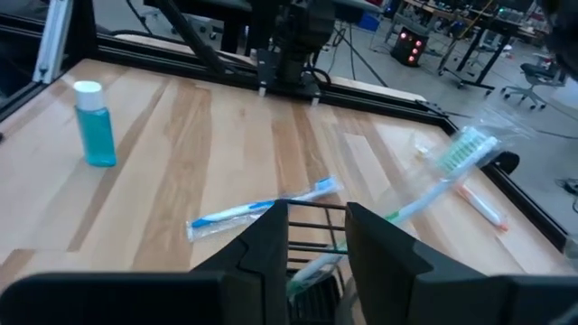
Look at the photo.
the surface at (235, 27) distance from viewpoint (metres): 0.94
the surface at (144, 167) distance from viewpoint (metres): 0.33
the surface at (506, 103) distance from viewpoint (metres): 4.36
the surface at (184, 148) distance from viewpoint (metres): 0.38
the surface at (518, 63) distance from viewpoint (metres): 5.00
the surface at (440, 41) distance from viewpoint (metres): 5.06
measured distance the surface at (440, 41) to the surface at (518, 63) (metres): 1.39
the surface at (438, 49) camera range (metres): 5.08
